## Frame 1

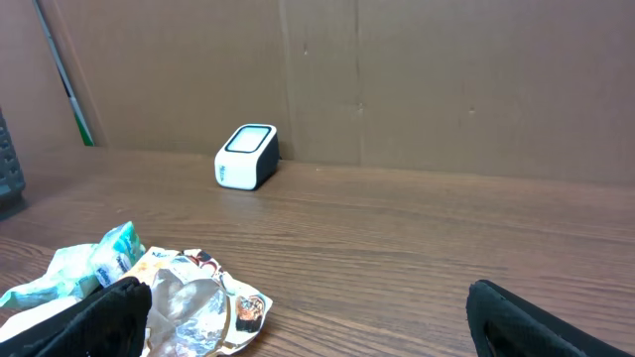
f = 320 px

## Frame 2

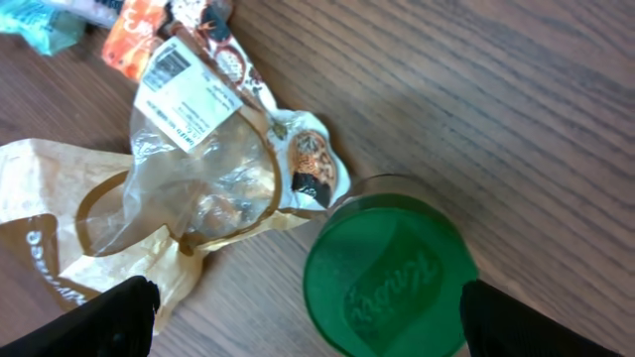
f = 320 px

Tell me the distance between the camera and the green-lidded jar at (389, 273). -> Approx. 11.7 cm
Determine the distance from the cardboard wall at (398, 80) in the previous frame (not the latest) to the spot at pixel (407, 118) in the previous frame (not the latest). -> Approx. 6.9 cm
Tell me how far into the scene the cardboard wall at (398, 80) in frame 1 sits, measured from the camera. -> Approx. 56.4 cm
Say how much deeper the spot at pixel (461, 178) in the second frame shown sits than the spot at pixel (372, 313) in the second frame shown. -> Approx. 6.5 cm
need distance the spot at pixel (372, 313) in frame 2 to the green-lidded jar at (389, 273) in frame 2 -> Approx. 1.7 cm
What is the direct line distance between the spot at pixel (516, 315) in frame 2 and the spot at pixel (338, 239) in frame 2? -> Approx. 6.2 cm
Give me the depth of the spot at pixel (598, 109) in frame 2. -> Approx. 16.5 cm
